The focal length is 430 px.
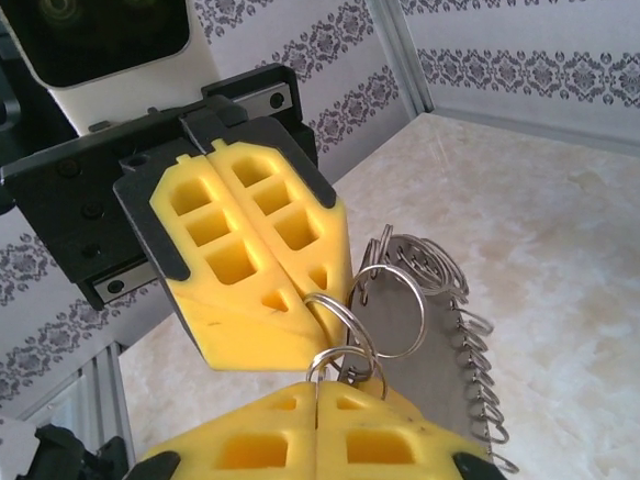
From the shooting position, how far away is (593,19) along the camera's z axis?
501mm

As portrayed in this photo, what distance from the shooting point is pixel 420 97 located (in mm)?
850

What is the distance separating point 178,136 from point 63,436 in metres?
0.446

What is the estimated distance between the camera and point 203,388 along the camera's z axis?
0.574m

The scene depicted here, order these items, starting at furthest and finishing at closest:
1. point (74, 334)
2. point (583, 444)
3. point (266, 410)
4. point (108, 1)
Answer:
point (74, 334), point (583, 444), point (108, 1), point (266, 410)

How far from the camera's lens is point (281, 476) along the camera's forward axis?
0.059 meters

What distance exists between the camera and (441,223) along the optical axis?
1.942 feet

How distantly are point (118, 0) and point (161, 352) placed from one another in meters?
0.640

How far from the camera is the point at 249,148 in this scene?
12.7 centimetres

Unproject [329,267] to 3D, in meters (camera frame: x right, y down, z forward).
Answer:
(0.002, 0.007, 0.109)

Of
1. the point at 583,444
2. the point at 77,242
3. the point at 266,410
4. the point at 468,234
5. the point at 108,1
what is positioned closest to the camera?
the point at 266,410

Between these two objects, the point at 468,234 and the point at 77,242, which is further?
the point at 468,234

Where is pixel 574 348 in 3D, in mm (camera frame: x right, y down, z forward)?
(234, 100, 395)

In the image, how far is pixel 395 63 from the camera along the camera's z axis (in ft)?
2.663

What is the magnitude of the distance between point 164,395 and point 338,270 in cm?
57.4

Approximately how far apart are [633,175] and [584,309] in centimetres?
19.9

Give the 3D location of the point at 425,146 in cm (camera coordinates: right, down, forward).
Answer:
(18.1, -16.1, 74.5)

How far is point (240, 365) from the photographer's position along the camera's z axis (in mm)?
113

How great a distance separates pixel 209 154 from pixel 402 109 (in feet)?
2.637

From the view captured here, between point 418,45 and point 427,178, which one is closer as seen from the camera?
point 427,178

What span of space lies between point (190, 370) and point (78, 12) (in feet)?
1.885

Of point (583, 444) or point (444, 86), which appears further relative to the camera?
point (444, 86)

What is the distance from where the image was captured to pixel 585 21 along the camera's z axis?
51.0 cm
